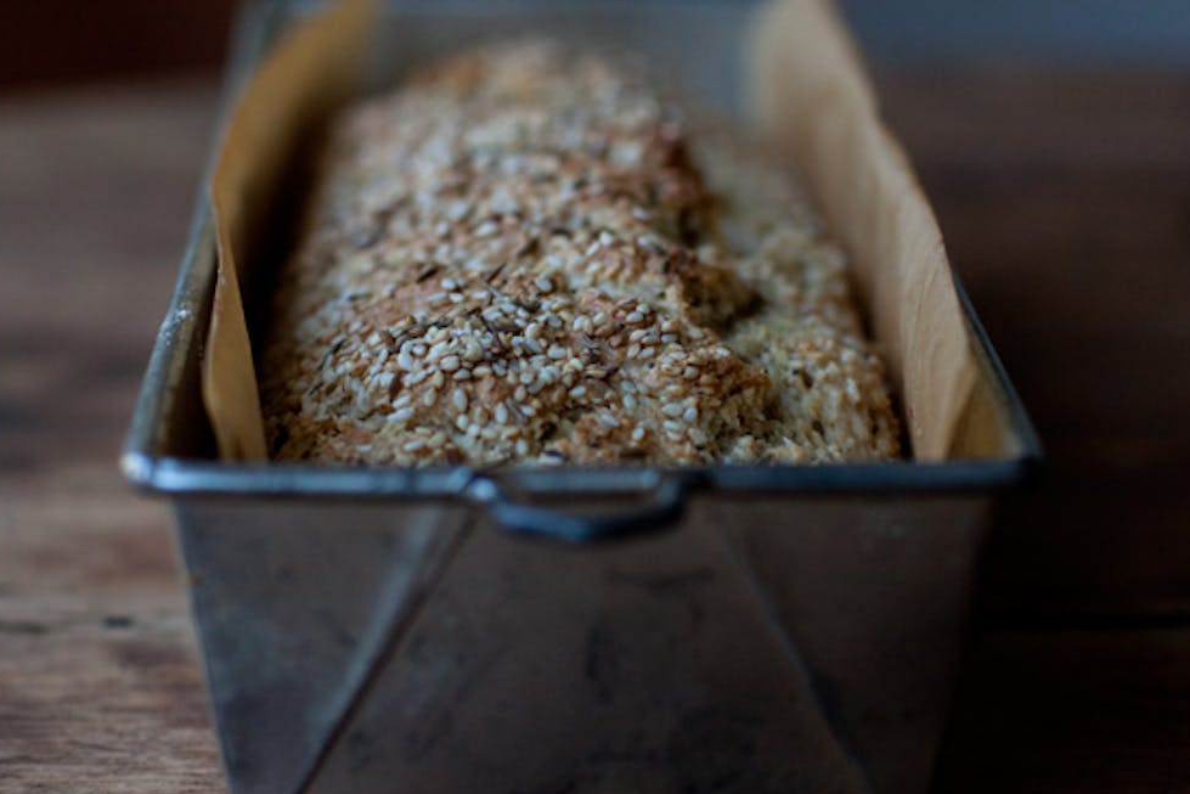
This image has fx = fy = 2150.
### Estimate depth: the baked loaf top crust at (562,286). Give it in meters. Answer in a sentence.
The estimated depth of the baked loaf top crust at (562,286) from the camera is 0.335m.

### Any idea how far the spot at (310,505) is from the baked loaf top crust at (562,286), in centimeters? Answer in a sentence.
Taking depth into account, the spot at (310,505) and the baked loaf top crust at (562,286) are 8.3cm apart.

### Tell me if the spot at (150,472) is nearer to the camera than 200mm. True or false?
false

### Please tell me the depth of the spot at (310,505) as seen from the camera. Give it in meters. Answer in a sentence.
From the lens, the spot at (310,505) is about 0.264m away.

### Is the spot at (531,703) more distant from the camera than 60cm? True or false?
false

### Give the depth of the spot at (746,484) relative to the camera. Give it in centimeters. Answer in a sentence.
The estimated depth of the spot at (746,484) from the camera is 26.2cm.

